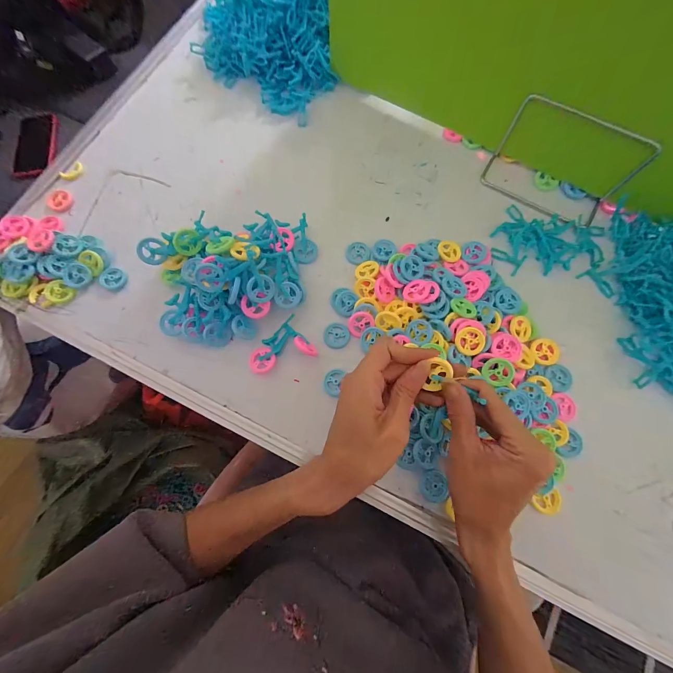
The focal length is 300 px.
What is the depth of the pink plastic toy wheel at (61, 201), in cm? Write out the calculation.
Opposite edges: (46, 201), (73, 201)
Actual size ≈ 3.5 cm
Size in pixels = 73 − 46 = 27 px
Distance from the camera = focal length × actual size ÷ size in pixels = 300 × 3.5 ÷ 27 = 38.9 cm
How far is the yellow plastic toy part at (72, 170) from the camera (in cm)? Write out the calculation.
Opposite edges: (60, 179), (82, 164)
Actual size ≈ 3.5 cm
Size in pixels = √((82 − 60)² + (179 − 164)²) = 27 px
Distance from the camera = focal length × actual size ÷ size in pixels = 300 × 3.5 ÷ 27 = 38.9 cm
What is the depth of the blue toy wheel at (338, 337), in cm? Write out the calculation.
Opposite edges: (323, 336), (350, 336)
Actual size ≈ 3.1 cm
Size in pixels = 350 − 323 = 27 px
Distance from the camera = focal length × actual size ÷ size in pixels = 300 × 3.1 ÷ 27 = 34.4 cm
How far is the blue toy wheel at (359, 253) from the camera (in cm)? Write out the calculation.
Opposite edges: (345, 253), (371, 253)
Actual size ≈ 3.2 cm
Size in pixels = 371 − 345 = 26 px
Distance from the camera = focal length × actual size ÷ size in pixels = 300 × 3.2 ÷ 26 = 36.9 cm
